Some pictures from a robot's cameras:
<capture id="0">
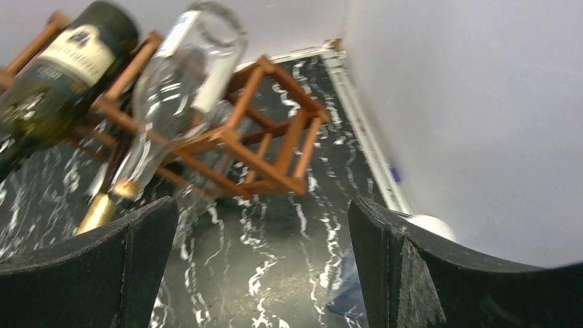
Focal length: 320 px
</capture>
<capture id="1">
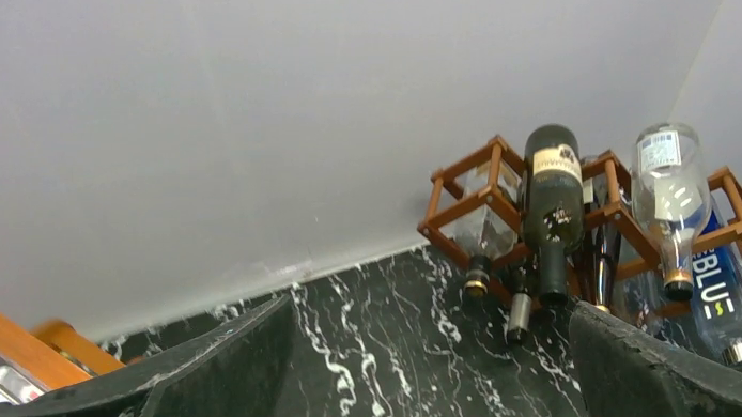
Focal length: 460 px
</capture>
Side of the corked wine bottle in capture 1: right.
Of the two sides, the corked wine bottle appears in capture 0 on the left.
